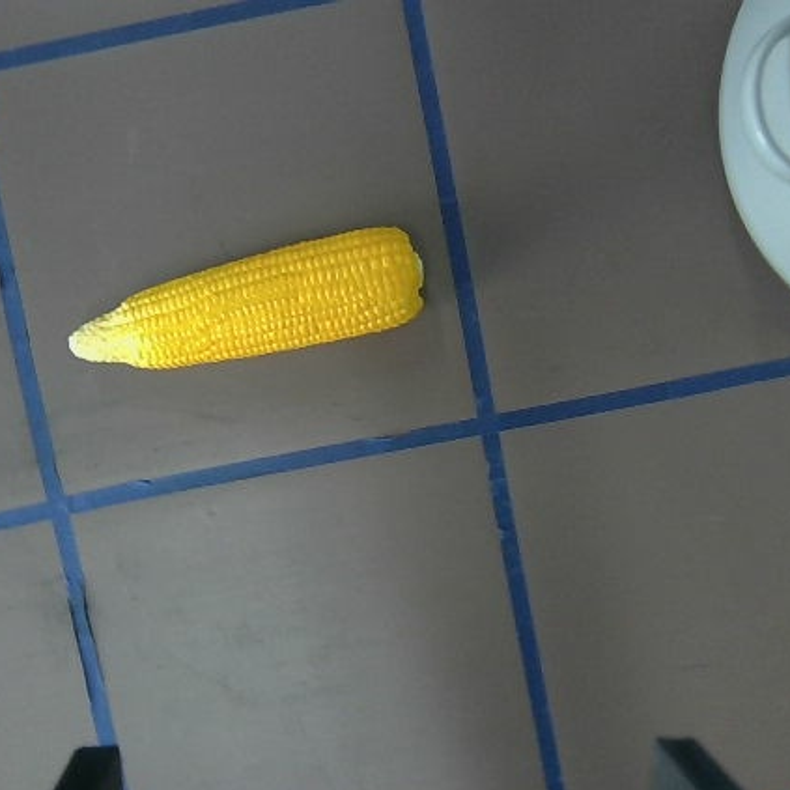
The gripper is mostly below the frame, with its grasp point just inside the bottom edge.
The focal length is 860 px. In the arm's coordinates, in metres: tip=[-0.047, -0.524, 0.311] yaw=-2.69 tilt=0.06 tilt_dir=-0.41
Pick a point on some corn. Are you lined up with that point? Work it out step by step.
Corn: at (251, 299)
Spot straight below the gripper: (357, 522)
Gap right in the picture: about -0.052 m
Gap up in the picture: about 0.115 m
Picture right, in the arm's axes = (cos(yaw), sin(yaw)) = (cos(-2.69), sin(-2.69)) = (-0.900, -0.436)
Picture up, in the arm's axes = (-sin(yaw), cos(yaw)) = (0.436, -0.900)
Move = gap right * picture right + gap up * picture up = -0.052 * (-0.900, -0.436) + 0.115 * (0.436, -0.900) = (0.097, -0.081) m
Goal = tip + move = (-0.047, -0.524) + (0.097, -0.081) = (0.050, -0.605) m
Distance to move = sqrt(0.097^2 + (-0.081)^2) = 0.126 m
Lined up (within 0.02 m)? 0.126 >= 0.02, so no
